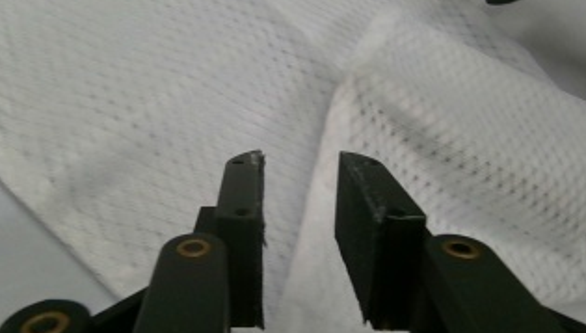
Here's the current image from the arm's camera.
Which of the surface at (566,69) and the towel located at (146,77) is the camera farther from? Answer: surface at (566,69)
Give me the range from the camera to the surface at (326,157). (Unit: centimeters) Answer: 18.0
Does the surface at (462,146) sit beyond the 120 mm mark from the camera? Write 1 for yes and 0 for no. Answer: 1
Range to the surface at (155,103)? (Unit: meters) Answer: 0.161
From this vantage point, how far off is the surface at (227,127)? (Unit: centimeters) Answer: 17.0
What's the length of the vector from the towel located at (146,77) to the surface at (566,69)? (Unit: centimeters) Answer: 28.8
